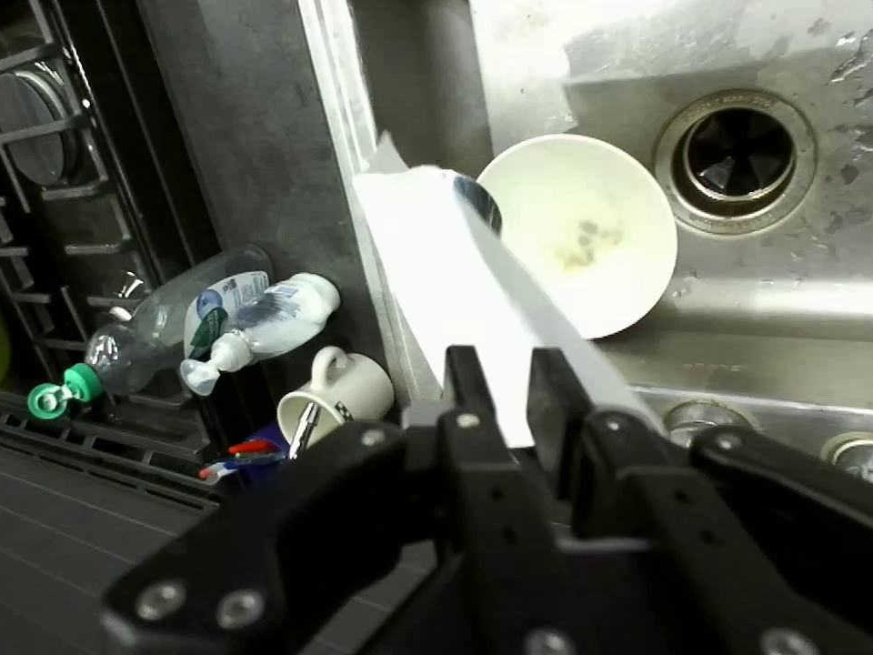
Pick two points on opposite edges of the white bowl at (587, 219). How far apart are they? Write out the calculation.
Real span ≈ 16.8 cm
Edge pixels: (521, 142), (656, 302)
Span in the image = √((656 - 521)² + (302 - 142)²) = 209 px
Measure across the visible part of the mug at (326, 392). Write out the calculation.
Real span ≈ 10.8 cm
Edge pixels: (277, 412), (384, 370)
Span in the image = √((384 - 277)² + (412 - 370)²) = 115 px
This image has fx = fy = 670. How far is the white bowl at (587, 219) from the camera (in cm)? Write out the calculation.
Depth = focal length · real span / span in the image = 670 · 16.8 / 209 = 53.9 cm
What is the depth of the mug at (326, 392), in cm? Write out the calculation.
Depth = focal length · real span / span in the image = 670 · 10.8 / 115 = 62.9 cm
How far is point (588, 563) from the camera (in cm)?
9.3
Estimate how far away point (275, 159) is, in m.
0.598
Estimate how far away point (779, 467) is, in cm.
11.7
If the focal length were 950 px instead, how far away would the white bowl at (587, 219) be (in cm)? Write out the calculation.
Depth = focal length · real span / span in the image = 950 · 16.8 / 209 = 76.4 cm
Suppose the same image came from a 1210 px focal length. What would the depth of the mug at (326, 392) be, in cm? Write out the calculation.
Depth = focal length · real span / span in the image = 1210 · 10.8 / 115 = 113.6 cm
